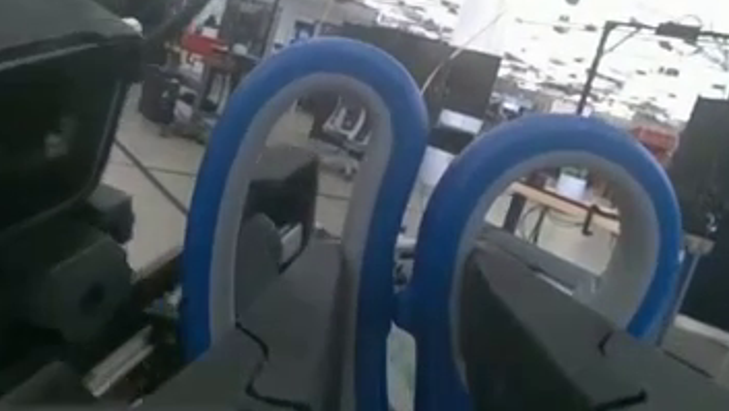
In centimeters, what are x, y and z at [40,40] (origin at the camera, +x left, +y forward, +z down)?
(6.3, 12.5, -3.2)

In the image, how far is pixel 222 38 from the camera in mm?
5166

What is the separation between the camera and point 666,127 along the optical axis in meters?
4.401

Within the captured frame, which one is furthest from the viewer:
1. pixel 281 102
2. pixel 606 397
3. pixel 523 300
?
pixel 281 102

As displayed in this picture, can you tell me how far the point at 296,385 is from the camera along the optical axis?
0.064m

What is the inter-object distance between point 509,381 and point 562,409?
0.043 feet

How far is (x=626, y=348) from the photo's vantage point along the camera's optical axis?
72mm

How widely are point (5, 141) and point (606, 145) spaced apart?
0.109m

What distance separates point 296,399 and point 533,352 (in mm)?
26

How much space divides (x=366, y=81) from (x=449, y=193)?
0.021 m

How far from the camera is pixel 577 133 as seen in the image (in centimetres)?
10.2

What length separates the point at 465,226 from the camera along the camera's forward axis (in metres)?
0.099

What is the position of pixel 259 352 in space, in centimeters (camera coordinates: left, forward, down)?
(1.1, 7.0, 1.5)

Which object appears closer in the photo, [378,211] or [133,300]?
[378,211]

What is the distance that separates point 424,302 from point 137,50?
9.0 centimetres

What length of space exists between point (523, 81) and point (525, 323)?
484.0cm

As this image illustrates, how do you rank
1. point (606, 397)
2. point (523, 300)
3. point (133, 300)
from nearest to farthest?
point (606, 397) → point (523, 300) → point (133, 300)

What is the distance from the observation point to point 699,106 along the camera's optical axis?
434.0 centimetres

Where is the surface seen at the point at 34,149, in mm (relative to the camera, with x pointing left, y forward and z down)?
(68, 133, -11)

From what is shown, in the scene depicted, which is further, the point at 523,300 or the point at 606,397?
the point at 523,300

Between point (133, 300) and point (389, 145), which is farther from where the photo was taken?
point (133, 300)

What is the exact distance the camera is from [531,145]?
101mm

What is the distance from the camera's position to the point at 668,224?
0.107 m
